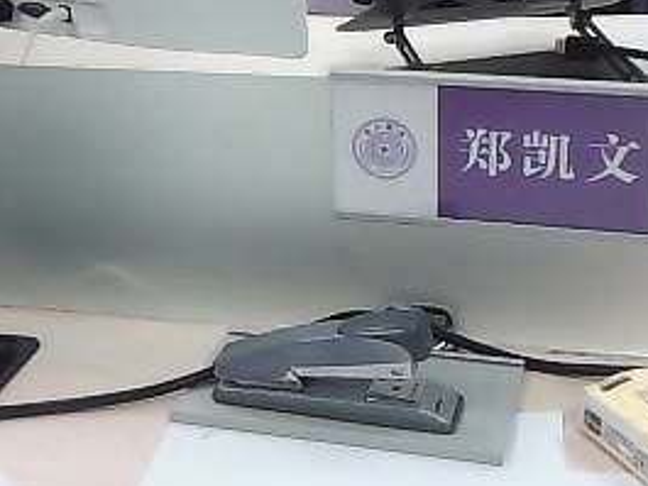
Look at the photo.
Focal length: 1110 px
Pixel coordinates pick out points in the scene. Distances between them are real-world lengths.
Question: I want to know how far the point at (x=610, y=128) is from the point at (x=551, y=391). Answer in a sentence.
Answer: A string stretched from the point at (x=610, y=128) to the point at (x=551, y=391) would measure 150 millimeters.

Question: Tell me the distance from the camera to the point at (x=551, y=391). Answer in a sentence.
Answer: From the viewpoint of this photo, the point at (x=551, y=391) is 617 millimeters away.

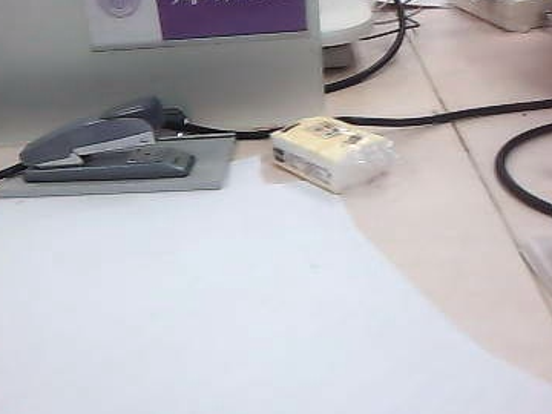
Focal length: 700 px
Question: I want to know how far the point at (x=368, y=233) is from the small yellowish packet located at (x=331, y=151). Answer in a sentence.
Answer: A string stretched from the point at (x=368, y=233) to the small yellowish packet located at (x=331, y=151) would measure 74 millimeters.

Question: Tell me the distance from the camera to the point at (x=393, y=262). Answer in a sentence.
Answer: From the viewpoint of this photo, the point at (x=393, y=262) is 415 millimeters away.

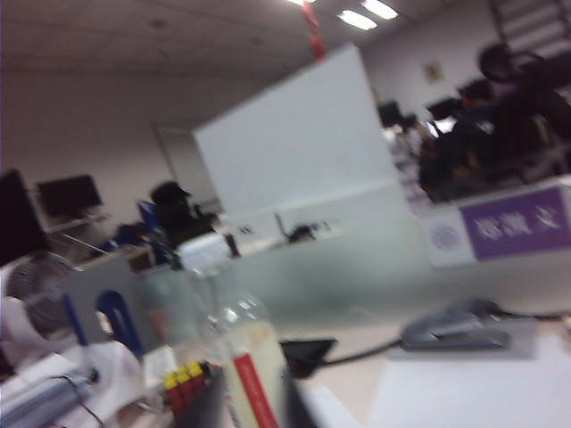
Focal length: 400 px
Question: I want to know how far the point at (x=51, y=259) is from the point at (x=222, y=173). Answer in a sentence.
Answer: A string stretched from the point at (x=51, y=259) to the point at (x=222, y=173) would measure 503 millimeters.

Question: Tell me the distance from the camera to the point at (x=222, y=173). Answer in a sentence.
Answer: From the viewpoint of this photo, the point at (x=222, y=173) is 1041 millimeters away.

